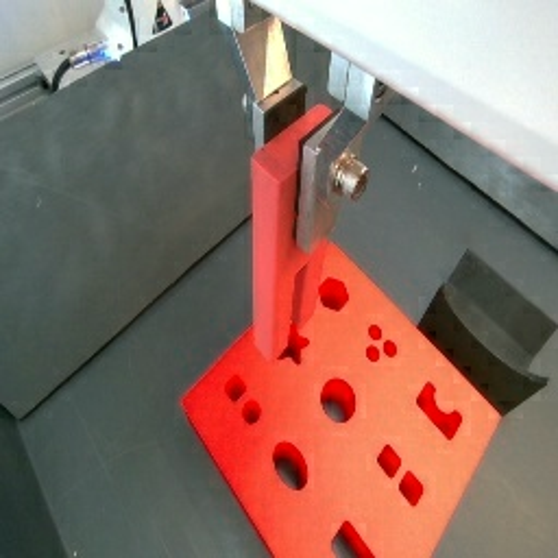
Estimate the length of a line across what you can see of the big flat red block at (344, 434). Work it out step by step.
True span ≈ 22.9 cm
Opposite edges: (255, 524), (432, 347)
Span in pixels = sqrt((432 - 255)^2 + (524 - 347)^2) = 250 px
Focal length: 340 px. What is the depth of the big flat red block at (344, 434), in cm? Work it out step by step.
Depth = focal length * true span / span in pixels = 340 * 22.9 / 250 = 31.1 cm
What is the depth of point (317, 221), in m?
0.134
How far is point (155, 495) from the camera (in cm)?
34.9
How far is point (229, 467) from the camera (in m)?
0.315
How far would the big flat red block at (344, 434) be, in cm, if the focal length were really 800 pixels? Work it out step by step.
Depth = focal length * true span / span in pixels = 800 * 22.9 / 250 = 73.3 cm
